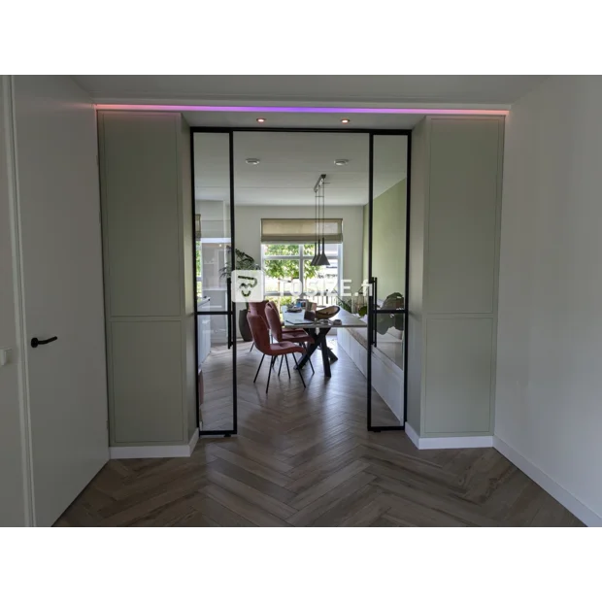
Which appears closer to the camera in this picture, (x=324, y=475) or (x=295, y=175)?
(x=324, y=475)

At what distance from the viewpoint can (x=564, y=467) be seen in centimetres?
234

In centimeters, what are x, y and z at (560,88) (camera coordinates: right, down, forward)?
(156, -128, 236)

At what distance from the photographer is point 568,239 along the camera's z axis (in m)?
2.30

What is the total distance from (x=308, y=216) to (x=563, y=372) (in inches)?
245

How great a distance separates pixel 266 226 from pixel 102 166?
516cm

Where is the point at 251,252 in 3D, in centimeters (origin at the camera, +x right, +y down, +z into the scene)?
(-100, -98, 796)

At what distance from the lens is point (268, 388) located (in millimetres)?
4605

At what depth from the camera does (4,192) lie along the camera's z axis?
5.87 ft

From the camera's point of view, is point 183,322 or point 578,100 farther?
point 183,322

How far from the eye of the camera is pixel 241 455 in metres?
3.02

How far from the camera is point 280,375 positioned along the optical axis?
5.21m

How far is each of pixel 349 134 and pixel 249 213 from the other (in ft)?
15.4

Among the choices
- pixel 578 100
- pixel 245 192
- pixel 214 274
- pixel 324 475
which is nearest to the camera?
pixel 578 100

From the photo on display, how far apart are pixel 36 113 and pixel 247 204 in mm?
5730

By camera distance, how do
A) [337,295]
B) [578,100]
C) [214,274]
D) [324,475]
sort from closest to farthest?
[578,100] → [324,475] → [214,274] → [337,295]

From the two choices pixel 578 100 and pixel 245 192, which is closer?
pixel 578 100

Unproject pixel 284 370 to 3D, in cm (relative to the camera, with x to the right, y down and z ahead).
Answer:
(-22, 97, 548)

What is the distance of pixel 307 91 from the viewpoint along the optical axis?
8.66 ft

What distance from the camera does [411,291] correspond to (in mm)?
3305

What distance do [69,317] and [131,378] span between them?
0.77 m

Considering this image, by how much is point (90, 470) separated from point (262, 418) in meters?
1.52

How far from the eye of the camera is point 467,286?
3.04 meters
